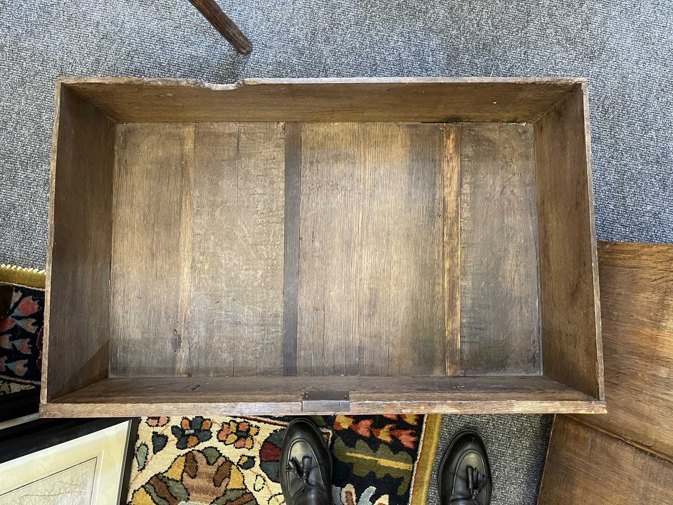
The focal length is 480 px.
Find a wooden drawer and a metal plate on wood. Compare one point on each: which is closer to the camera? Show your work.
Wooden drawer: at (319, 247), depth ≈ 91.0 cm
Metal plate on wood: at (325, 401), depth ≈ 73.5 cm
Comparison: 73.5 < 91.0
Closer: metal plate on wood
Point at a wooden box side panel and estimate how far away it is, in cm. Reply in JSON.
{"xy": [294, 392], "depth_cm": 80.5}
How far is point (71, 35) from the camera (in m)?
1.10
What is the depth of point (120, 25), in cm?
110.0
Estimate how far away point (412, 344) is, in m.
0.90
